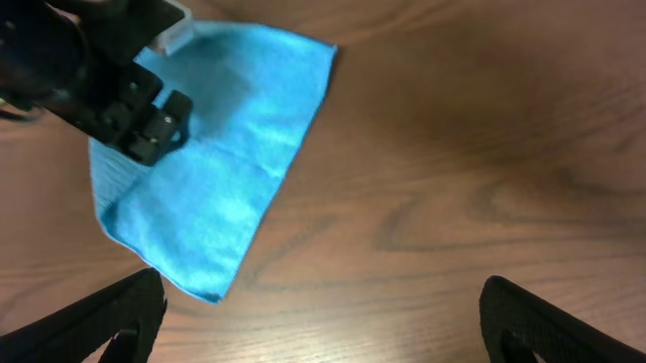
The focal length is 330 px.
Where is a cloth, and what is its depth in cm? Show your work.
Location: (180, 208)
Edges: (139, 256), (253, 25)
Span in pixels = √((253 - 139)² + (256 - 25)²) = 258 px
True span ≈ 28.6 cm
Depth = focal length × true span / span in pixels = 330 × 28.6 / 258 = 36.6 cm
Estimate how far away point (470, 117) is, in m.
0.319
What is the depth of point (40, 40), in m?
0.180
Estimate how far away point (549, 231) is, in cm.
28.7
